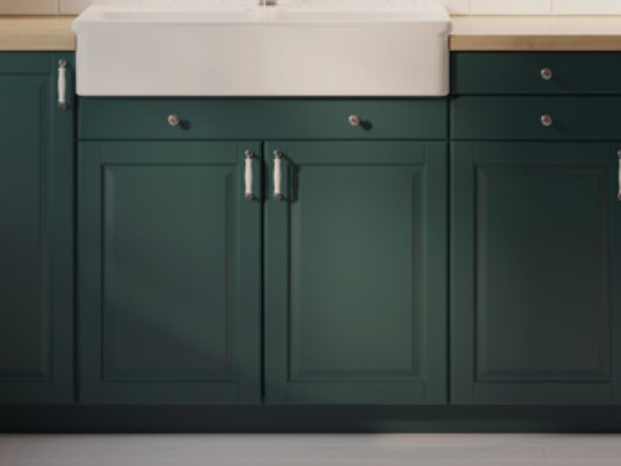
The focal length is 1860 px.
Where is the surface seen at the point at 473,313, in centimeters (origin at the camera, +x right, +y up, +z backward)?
(36, -18, -405)

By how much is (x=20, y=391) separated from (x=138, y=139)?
2.04ft

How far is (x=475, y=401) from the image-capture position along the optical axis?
13.4 feet

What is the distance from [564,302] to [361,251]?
0.45m

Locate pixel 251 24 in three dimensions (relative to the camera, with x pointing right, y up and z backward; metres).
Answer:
(-0.12, 0.44, -3.90)

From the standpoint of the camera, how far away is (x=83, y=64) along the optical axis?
3932 mm

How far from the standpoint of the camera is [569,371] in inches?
160

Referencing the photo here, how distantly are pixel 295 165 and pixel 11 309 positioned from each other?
2.29 feet

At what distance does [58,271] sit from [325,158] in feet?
2.08

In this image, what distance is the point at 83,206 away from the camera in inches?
159

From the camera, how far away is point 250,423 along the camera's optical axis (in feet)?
13.6

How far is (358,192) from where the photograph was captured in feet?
13.2

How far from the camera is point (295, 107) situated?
397cm

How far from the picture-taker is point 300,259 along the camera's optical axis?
13.3 ft

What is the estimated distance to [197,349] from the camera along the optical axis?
408cm

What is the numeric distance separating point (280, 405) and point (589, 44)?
104 centimetres

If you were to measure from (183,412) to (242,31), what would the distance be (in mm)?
876

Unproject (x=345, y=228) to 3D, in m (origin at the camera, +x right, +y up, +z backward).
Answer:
(0.08, 0.01, -4.02)
